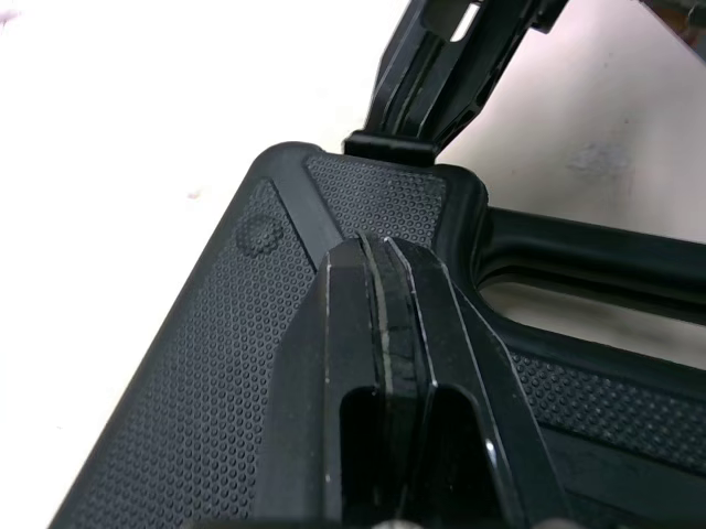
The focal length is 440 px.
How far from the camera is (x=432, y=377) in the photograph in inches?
2.19

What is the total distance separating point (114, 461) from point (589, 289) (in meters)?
0.118

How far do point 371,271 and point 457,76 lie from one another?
0.074 metres

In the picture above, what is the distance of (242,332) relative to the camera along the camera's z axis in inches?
3.88

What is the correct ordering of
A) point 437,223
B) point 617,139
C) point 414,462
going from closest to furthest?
point 414,462 < point 437,223 < point 617,139

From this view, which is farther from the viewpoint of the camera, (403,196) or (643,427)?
(403,196)

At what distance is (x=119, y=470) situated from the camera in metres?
0.087

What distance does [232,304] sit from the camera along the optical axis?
0.336 ft

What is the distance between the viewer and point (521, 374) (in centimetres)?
8.1

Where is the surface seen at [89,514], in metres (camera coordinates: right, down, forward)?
(-0.052, 0.050, 0.085)

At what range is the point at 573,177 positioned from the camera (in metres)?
0.184

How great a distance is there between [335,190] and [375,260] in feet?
0.139

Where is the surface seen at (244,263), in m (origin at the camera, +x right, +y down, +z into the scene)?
(-0.027, 0.000, 0.107)

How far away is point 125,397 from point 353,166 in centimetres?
7.9

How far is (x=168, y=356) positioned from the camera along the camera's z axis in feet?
0.325

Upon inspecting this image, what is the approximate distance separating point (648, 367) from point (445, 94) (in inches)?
3.24

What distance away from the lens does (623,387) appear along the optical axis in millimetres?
76

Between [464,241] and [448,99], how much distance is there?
0.045 m

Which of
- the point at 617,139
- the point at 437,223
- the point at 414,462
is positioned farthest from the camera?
the point at 617,139

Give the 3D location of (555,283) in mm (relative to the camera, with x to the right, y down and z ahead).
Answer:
(53, 5, 113)

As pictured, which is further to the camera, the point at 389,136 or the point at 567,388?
the point at 389,136

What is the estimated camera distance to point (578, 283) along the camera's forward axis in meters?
0.112

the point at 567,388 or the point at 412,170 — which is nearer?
the point at 567,388
